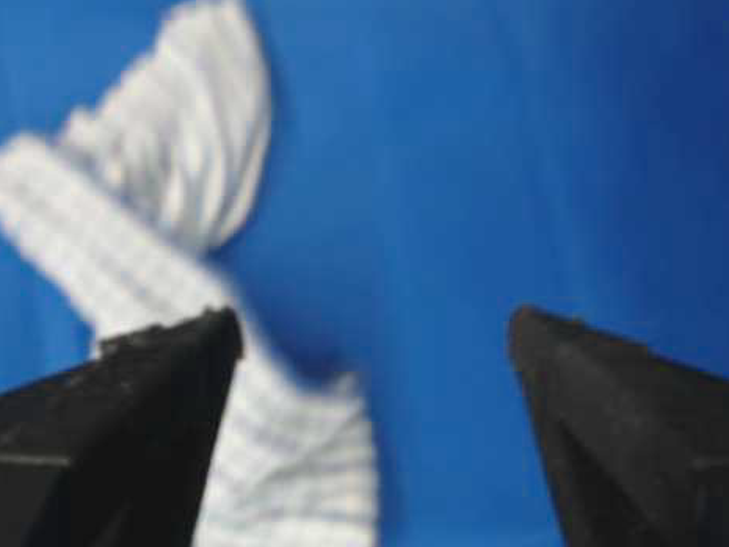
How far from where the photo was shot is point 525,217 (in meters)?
0.55

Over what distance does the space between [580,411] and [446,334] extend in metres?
0.41

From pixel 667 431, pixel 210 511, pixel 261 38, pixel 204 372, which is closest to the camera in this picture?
pixel 667 431

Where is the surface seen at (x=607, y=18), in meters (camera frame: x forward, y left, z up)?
(0.595, -0.141, 0.149)

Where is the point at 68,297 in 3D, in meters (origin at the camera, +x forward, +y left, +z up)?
(0.494, 0.144, -0.011)

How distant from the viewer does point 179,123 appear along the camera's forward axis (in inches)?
20.63

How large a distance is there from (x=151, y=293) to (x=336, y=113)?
0.465 feet

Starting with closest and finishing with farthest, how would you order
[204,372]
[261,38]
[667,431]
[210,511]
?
1. [667,431]
2. [204,372]
3. [210,511]
4. [261,38]

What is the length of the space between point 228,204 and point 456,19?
174 mm

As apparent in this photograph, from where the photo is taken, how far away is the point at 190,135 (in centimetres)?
52.3

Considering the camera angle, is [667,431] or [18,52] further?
[18,52]

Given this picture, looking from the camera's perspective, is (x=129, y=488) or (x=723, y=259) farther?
(x=723, y=259)

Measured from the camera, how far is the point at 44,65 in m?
0.53

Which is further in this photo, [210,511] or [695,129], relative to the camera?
[695,129]

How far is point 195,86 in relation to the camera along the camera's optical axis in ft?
1.74

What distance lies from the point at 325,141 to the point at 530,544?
0.23 meters

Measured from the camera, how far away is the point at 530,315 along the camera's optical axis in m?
0.14

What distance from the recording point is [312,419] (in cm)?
45.9

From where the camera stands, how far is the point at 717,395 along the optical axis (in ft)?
0.34

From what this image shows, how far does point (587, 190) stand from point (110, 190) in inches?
9.95

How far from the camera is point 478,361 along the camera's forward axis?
51.9 centimetres

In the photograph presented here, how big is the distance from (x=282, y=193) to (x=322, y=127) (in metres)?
0.04

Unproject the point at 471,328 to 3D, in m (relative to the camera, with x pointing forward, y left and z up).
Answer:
(0.524, -0.055, -0.028)
